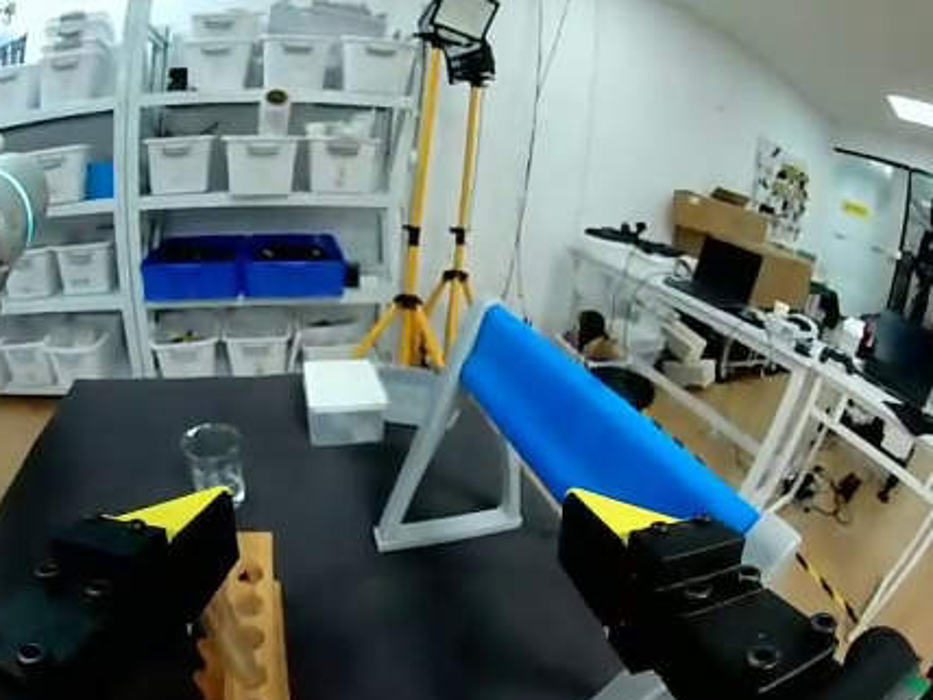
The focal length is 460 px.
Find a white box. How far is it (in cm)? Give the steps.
Pixel: (345, 400)
Endpoints: (307, 405), (386, 398)
Apparent size = sqrt((386 - 307)^2 + (405 - 398)^2) = 79 px
Physical size: about 10.4 cm
Distance from the camera = focal length * physical size / apparent size = 460 * 10.4 / 79 = 60.6 cm
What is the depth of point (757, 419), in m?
2.17
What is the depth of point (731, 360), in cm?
255.5
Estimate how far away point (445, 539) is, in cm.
45.7
